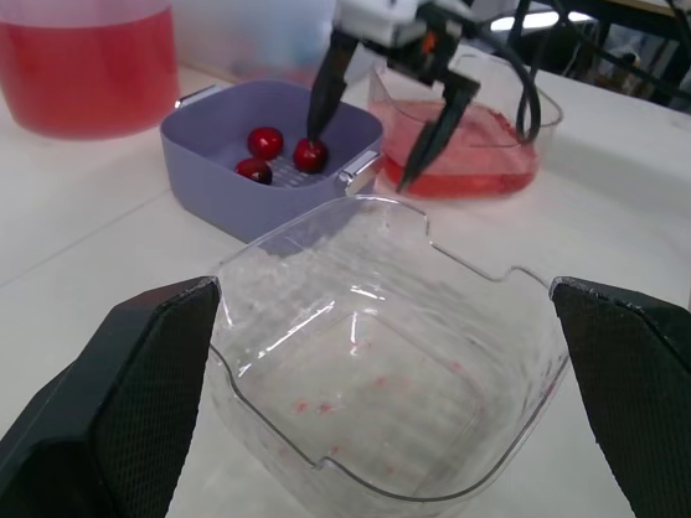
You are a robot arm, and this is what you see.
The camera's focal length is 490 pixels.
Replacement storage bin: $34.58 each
Input: Is it the purple colander at (231, 187) or the point at (407, 440) that's closer to the camera?
Output: The point at (407, 440).
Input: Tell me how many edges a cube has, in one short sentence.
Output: A cube has 12 edges.
Input: Along the viewing direction, how far away is the point at (488, 190)?
Output: 42.1 centimetres.
Input: Identify the one closer to the camera: the point at (646, 487) or the point at (682, 184).
Output: The point at (646, 487).
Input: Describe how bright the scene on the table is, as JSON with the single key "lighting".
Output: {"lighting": "bright"}
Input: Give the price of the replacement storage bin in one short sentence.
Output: The replacement storage bin costs $34.58.
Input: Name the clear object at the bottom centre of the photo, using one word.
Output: Container
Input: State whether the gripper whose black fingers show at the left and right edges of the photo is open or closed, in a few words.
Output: Open, fingers wide apart
Input: Would you say the point at (107, 347) sits under 3 centimetres away from the camera? (Y/N)
Output: N.
